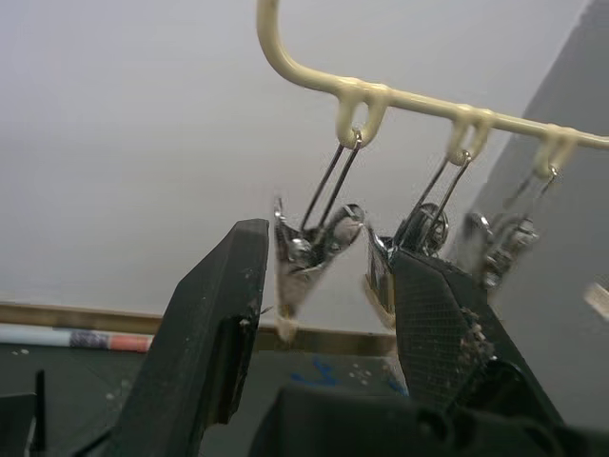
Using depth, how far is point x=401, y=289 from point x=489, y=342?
3.1 cm.
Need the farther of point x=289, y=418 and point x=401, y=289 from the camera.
Point x=401, y=289.
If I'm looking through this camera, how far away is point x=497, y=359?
6.2 cm.
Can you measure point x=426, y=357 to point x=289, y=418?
4.1 cm.
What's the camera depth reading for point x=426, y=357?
7.6 cm.
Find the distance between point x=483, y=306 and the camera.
7.3 cm.
